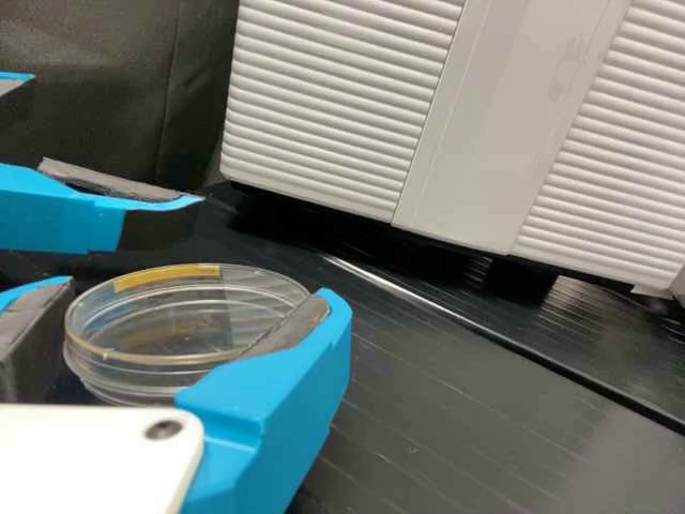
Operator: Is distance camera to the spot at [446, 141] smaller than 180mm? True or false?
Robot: false
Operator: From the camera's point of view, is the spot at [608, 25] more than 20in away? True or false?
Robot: false
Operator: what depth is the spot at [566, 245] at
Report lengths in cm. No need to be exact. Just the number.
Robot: 31
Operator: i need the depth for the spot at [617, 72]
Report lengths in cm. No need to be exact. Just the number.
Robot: 26
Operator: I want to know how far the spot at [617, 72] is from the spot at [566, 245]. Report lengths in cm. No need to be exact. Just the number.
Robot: 11
